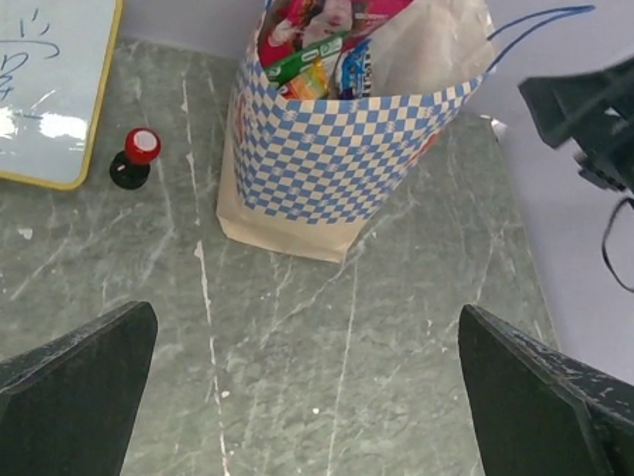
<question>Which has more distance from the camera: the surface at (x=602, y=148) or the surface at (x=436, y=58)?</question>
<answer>surface at (x=436, y=58)</answer>
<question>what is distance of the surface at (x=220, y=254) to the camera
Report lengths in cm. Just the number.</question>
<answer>65.0</answer>
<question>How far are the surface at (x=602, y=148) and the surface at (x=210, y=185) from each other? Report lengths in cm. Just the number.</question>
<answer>43.6</answer>
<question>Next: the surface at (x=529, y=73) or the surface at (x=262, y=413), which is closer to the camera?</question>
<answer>surface at (x=262, y=413)</answer>
